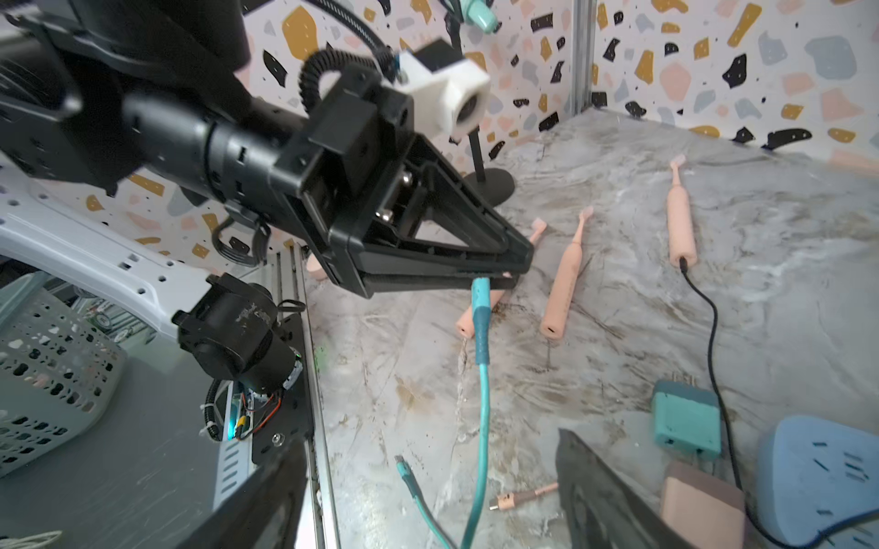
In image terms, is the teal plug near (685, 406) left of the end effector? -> No
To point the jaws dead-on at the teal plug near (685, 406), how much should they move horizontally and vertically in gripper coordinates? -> Right 7.9 inches, down 4.4 inches
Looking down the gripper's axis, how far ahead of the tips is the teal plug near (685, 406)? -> Around 4.5 inches
